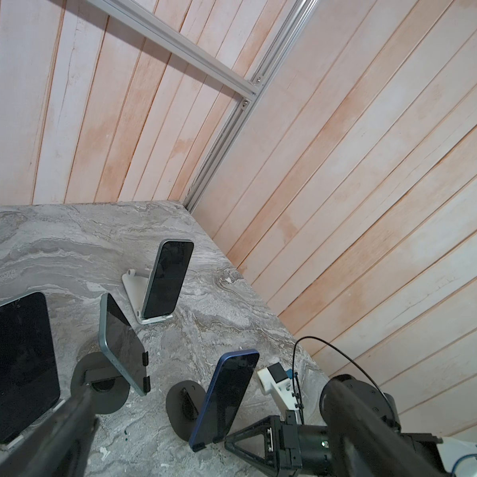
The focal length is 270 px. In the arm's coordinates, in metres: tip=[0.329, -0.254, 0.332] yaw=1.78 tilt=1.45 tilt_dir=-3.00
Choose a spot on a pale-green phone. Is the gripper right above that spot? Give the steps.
Pale-green phone: at (12, 363)
Where the gripper would land: below the image
Offset right in the image ~ -0.101 m
Offset up in the image ~ 0.120 m
Image right, in the arm's axes = (cos(yaw), sin(yaw)) = (cos(1.78), sin(1.78)) = (-0.208, 0.978)
Image up, in the arm's axes = (-sin(yaw), cos(yaw)) = (-0.978, -0.208)
Move = offset right * image right + offset up * image up = -0.101 * (-0.208, 0.978) + 0.120 * (-0.978, -0.208) = (-0.096, -0.124) m
Goal = tip + move = (0.329, -0.254) + (-0.096, -0.124) = (0.233, -0.378) m
Distance to move = sqrt((-0.096)**2 + (-0.124)**2) = 0.157 m
Lined up (within 0.02 m)? 0.157 >= 0.02, so no
